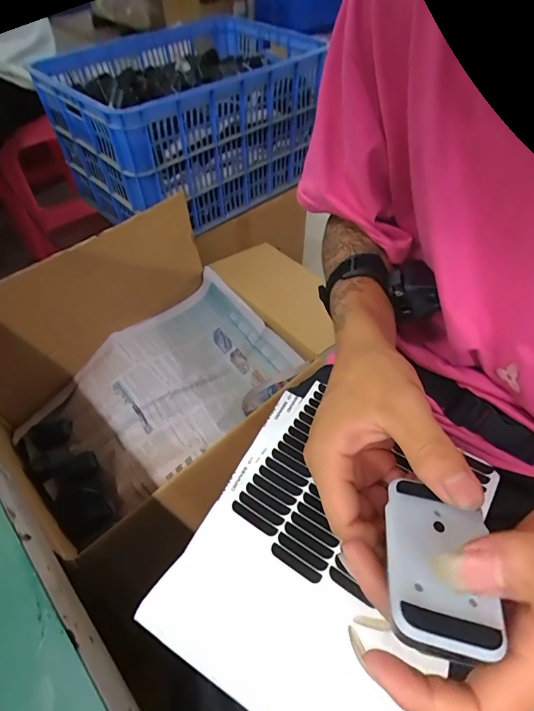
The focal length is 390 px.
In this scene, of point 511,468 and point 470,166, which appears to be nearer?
point 470,166

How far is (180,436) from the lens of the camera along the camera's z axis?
0.713 metres

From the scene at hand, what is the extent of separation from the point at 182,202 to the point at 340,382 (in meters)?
0.648

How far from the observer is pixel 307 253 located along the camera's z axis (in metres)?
1.223

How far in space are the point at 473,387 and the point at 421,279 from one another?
0.356 feet

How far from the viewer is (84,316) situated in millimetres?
800

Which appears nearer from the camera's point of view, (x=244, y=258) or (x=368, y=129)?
(x=368, y=129)

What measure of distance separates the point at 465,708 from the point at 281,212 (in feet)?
3.551

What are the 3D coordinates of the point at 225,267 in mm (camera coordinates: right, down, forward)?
(-94, -198, 882)

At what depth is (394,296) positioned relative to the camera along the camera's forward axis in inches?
13.20

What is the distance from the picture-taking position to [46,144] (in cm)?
144.4

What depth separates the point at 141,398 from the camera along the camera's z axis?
730 millimetres

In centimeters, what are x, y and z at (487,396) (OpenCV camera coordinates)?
(18.1, 3.4, 32.3)

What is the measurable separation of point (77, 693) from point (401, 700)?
0.148m

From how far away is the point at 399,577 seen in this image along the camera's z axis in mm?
161

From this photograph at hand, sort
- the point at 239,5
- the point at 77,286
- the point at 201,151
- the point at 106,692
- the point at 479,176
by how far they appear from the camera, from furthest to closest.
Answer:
the point at 239,5 > the point at 201,151 > the point at 77,286 > the point at 479,176 > the point at 106,692

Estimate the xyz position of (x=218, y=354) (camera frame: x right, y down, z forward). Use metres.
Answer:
(-0.105, -0.002, 0.851)

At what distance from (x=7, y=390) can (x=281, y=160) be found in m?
0.801

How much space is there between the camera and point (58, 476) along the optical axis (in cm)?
65.8

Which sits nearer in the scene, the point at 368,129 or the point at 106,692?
the point at 106,692

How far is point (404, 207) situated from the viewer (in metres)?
0.329

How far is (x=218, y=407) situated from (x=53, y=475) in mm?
298

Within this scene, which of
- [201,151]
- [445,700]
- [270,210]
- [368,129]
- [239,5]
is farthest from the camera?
[239,5]
